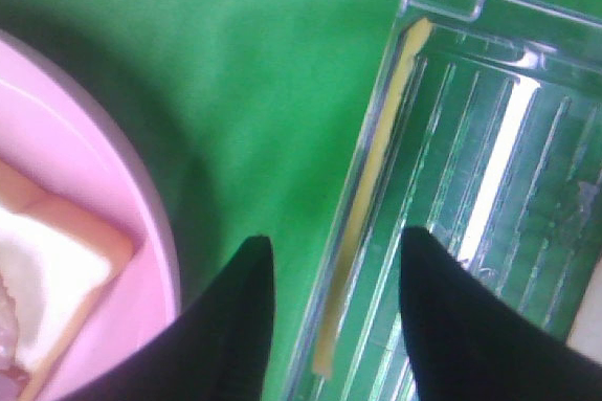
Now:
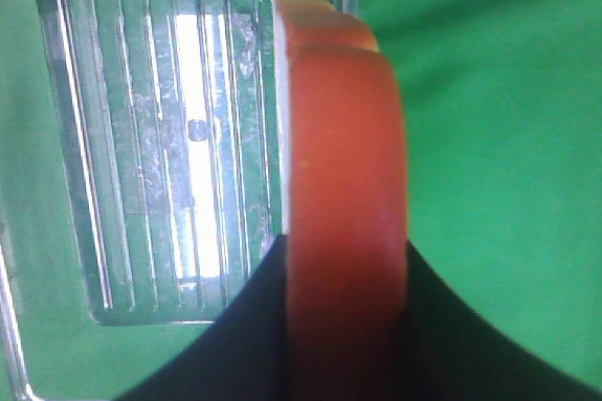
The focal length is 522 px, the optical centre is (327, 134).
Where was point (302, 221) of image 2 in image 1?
moved
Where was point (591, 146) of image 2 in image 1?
out of view
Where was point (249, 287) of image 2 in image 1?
on the gripper
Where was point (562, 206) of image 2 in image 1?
out of view
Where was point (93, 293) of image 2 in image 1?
out of view
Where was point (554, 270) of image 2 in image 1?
out of view
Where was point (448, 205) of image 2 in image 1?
out of view
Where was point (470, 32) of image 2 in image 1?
out of view
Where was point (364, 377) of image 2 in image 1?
out of view
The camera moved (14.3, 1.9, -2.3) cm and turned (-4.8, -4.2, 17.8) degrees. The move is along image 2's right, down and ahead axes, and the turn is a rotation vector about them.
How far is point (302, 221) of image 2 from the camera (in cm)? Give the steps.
Match in image 1: it moved, so can't triangulate
Estimated depth ≈ 7.7 cm
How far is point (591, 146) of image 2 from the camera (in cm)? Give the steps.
Match in image 1: out of view, so can't triangulate
Estimated depth ≈ 22.6 cm
